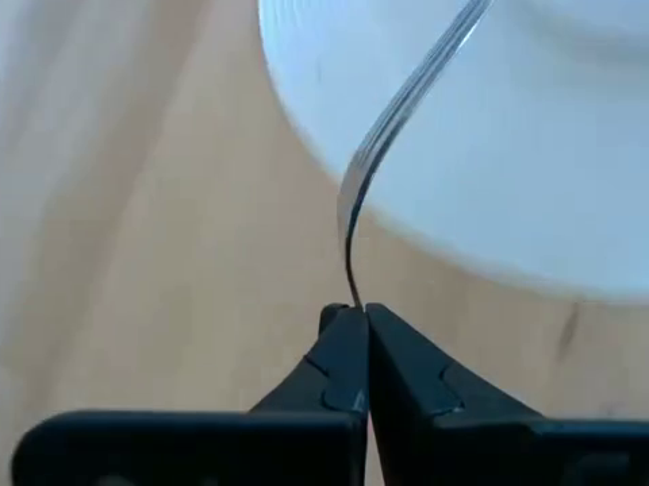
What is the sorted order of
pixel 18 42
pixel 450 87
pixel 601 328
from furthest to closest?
pixel 18 42 > pixel 450 87 > pixel 601 328

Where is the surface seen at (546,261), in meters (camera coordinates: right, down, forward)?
(0.098, 0.008, 0.196)

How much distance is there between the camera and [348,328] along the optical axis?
89 mm

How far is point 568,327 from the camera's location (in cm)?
19.3

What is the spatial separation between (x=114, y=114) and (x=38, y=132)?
0.164 feet

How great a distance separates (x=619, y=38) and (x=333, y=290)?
0.597 ft

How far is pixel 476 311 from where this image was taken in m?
0.199

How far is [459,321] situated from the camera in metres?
0.200

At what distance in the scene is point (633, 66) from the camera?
209 millimetres

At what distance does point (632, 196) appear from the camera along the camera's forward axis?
0.644ft

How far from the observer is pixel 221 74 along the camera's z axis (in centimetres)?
24.4

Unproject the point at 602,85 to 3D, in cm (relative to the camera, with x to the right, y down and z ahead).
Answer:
(13.0, -7.4, 21.0)

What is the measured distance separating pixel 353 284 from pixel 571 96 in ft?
0.447

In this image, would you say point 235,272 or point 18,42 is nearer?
point 235,272

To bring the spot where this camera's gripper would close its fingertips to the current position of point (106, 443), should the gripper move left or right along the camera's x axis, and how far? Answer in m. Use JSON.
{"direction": "left", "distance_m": 0.024}

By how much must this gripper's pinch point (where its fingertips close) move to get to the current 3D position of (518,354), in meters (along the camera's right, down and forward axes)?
(0.078, 0.029, 0.084)

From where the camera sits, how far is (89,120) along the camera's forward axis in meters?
0.250

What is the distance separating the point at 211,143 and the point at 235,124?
0.017 m

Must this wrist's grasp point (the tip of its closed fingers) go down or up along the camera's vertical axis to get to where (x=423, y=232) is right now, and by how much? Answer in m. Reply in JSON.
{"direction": "up", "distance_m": 0.025}

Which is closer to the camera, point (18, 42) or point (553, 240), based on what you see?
point (553, 240)

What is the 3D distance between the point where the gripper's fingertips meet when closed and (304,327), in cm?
10.1

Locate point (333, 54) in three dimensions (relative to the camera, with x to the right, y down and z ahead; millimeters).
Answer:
(4, -101, 236)

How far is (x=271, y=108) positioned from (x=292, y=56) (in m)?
0.033

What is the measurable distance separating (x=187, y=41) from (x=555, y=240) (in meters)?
0.223

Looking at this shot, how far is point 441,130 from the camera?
0.712 feet

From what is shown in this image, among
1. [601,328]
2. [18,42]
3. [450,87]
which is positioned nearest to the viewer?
[601,328]

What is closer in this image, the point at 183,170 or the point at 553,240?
the point at 553,240
